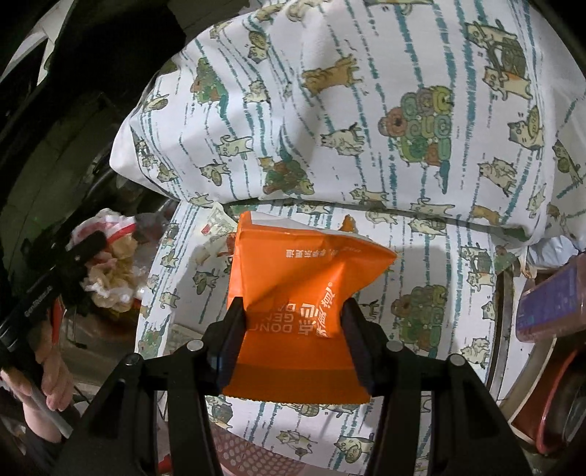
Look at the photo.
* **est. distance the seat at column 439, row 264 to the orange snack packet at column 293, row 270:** 8.6 inches
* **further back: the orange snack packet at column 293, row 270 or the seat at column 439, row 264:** the seat
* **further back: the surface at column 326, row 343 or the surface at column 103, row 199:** the surface at column 103, row 199
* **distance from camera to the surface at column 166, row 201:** 21.4 inches
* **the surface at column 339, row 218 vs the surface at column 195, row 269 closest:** the surface at column 339, row 218
